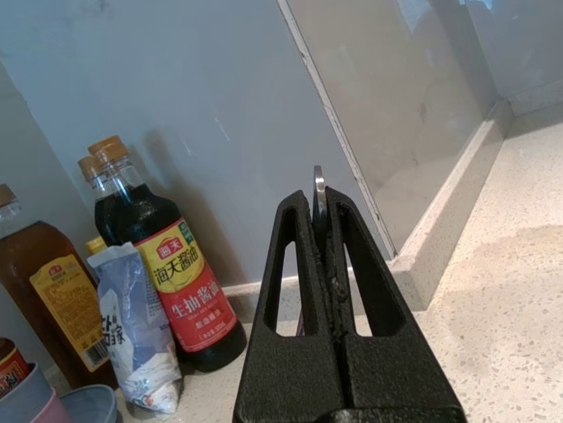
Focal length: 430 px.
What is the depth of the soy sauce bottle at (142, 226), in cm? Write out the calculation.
Physical size ≈ 25.2 cm
Endpoints: (90, 146), (230, 361)
Size in pixels = √((230 − 90)² + (361 − 146)²) = 257 px
Distance = focal length × physical size / size in pixels = 430 × 25.2 / 257 = 42.2 cm
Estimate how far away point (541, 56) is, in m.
0.790
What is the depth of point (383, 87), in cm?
44.6
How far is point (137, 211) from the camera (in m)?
0.421
